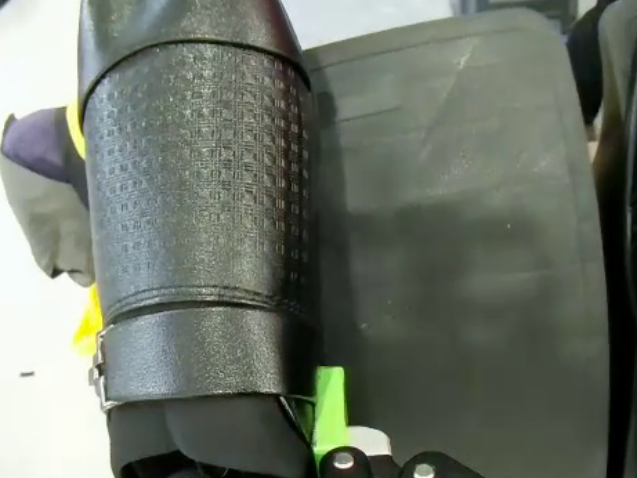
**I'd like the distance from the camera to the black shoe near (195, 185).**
It's 119 mm away.

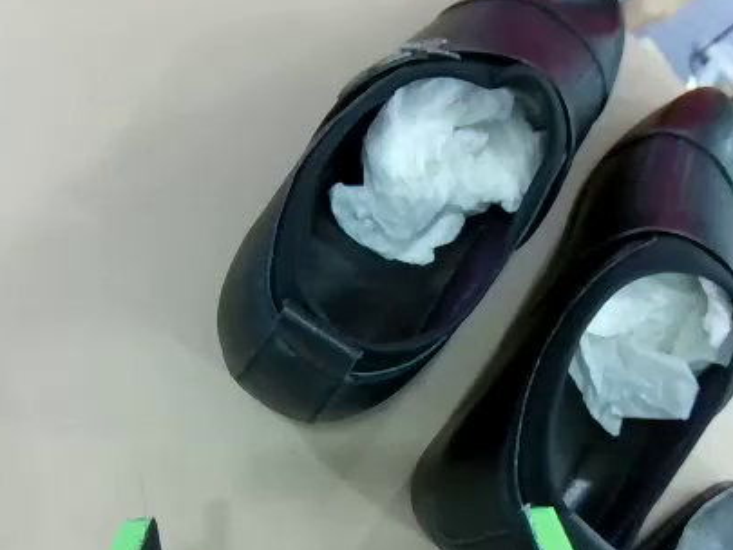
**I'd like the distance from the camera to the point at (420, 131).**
It's 219 mm away.

